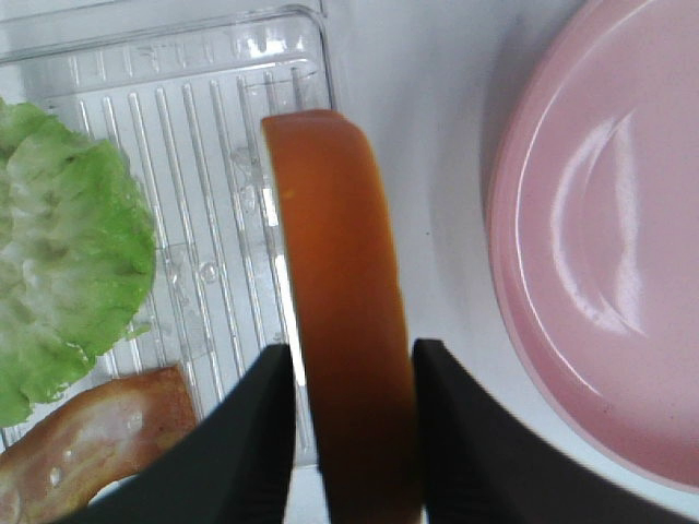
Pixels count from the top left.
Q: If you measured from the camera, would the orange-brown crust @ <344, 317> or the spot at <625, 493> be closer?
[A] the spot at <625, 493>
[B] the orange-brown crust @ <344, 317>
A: A
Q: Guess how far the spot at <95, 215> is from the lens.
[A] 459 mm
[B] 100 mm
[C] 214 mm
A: C
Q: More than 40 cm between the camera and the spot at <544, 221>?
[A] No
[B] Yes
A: A
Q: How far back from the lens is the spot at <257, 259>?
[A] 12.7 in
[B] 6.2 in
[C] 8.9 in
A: C
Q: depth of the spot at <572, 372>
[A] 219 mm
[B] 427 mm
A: A
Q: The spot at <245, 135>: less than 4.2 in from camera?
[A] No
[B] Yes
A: A
